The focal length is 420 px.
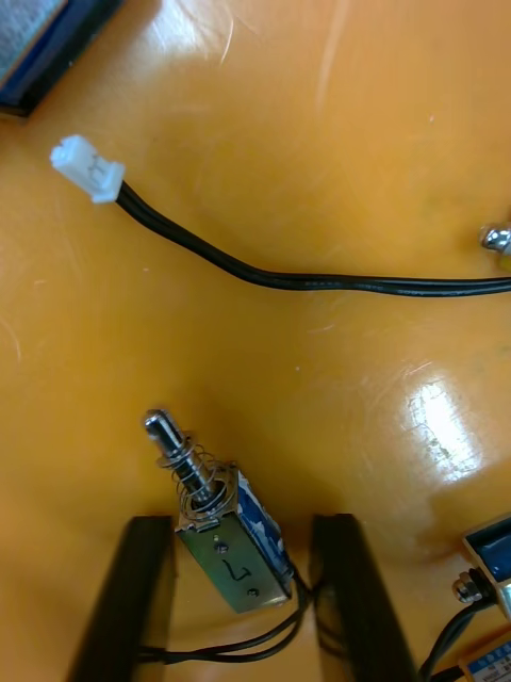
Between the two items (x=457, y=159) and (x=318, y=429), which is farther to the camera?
(x=318, y=429)

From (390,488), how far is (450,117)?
7.9 cm

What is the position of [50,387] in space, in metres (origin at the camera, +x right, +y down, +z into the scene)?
(-0.040, 0.012, 0.085)

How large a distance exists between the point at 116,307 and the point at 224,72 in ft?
0.143

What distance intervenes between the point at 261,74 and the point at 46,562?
0.388ft

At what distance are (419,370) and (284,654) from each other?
9.9 cm

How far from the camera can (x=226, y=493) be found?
8.6 cm

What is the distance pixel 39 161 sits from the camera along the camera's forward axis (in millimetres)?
68

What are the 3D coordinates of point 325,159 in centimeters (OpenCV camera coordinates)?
(1.3, -2.9, 7.0)

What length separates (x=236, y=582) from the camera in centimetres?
9.0

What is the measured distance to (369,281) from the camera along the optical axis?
7.8cm

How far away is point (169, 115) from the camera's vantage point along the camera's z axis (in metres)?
0.066

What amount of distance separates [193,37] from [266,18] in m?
0.011

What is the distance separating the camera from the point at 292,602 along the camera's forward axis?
0.373 feet

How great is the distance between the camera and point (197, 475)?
85 millimetres

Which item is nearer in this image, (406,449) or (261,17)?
(261,17)

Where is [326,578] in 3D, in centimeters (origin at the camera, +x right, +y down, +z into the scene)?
(1.6, 5.0, 8.4)

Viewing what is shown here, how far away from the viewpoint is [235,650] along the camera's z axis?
120 millimetres

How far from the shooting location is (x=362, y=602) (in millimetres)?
77

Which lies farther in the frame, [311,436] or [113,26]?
[311,436]

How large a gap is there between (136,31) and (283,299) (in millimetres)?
49
